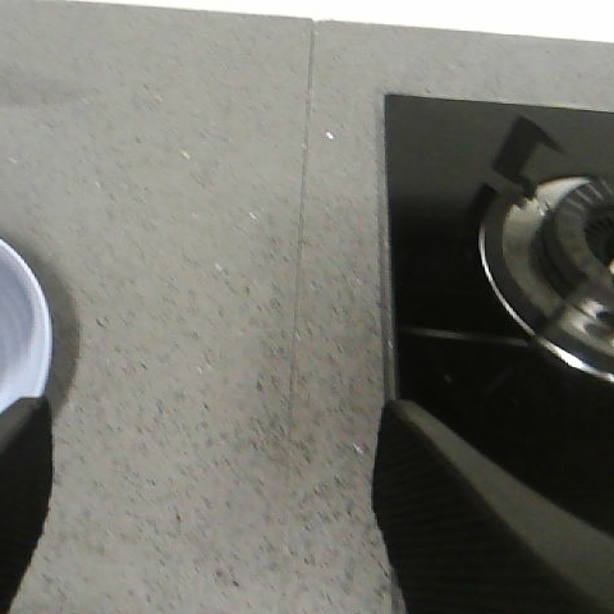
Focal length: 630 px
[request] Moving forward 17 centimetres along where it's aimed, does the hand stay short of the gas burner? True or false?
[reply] True.
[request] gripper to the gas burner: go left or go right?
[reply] Right.
